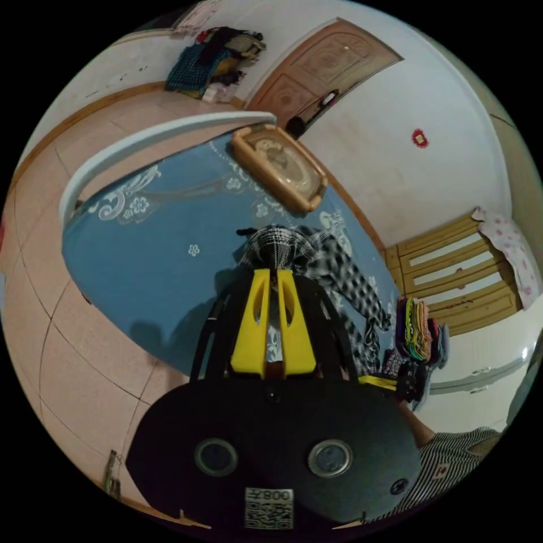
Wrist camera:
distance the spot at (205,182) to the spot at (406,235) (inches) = 145.9
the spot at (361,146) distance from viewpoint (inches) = 72.1
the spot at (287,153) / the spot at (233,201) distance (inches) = 18.7
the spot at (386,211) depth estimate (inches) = 96.9
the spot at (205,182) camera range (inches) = 15.9
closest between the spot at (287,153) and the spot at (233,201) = spot at (233,201)
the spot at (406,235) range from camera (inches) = 100.4
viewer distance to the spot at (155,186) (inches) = 12.2
